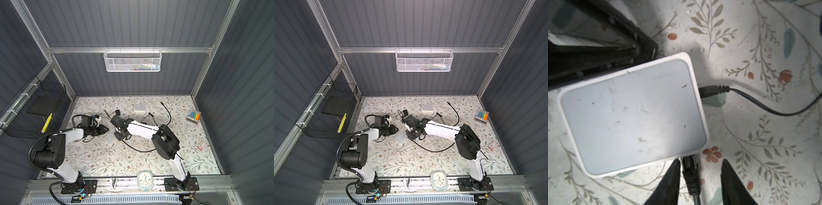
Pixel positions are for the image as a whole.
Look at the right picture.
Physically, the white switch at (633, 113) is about 4.1 inches in length.
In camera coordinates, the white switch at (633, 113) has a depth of 3.4 inches.
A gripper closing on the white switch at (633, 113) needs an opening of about 2.7 inches.
